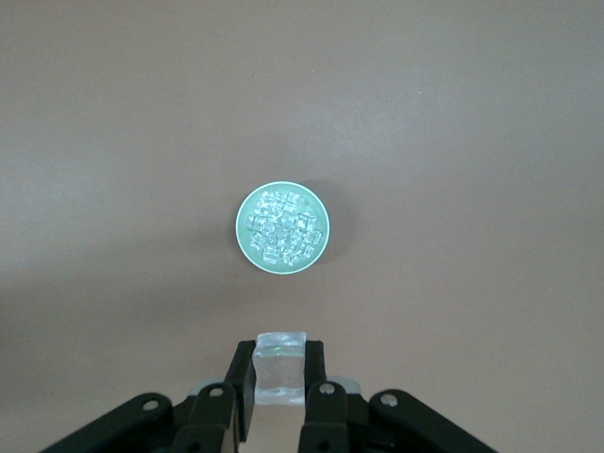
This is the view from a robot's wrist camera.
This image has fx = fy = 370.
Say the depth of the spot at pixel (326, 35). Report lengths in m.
0.529 meters

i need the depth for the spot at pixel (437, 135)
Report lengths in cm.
54.9 centimeters

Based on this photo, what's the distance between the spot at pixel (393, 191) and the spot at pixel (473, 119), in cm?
15.9 centimeters

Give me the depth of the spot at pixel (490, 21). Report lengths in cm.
52.4 centimeters

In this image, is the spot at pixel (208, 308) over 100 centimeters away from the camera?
no

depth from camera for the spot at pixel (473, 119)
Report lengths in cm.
54.5 centimeters

